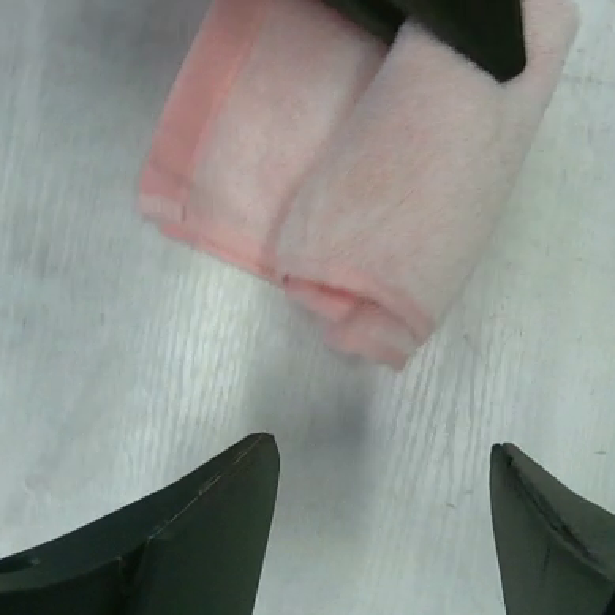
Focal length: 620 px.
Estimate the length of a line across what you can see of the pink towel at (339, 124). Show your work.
Actual span ≈ 12.4 cm
Opposite edges: (187, 58), (507, 197)
Span in pixels = √((507 - 187)² + (197 - 58)²) = 349 px
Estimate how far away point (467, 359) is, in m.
0.241
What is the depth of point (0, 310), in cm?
22.2
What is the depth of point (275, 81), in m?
0.224
